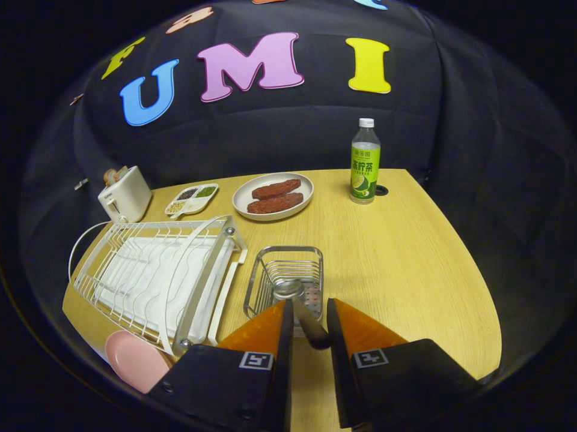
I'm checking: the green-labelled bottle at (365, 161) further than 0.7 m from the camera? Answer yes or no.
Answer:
No
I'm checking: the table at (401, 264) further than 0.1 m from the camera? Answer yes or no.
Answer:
Yes
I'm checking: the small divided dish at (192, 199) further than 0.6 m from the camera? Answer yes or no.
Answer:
No
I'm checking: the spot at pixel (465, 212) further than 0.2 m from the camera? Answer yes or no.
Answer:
Yes
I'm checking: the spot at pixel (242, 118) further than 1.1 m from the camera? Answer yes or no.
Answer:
No
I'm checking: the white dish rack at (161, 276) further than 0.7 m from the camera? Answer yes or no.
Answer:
No
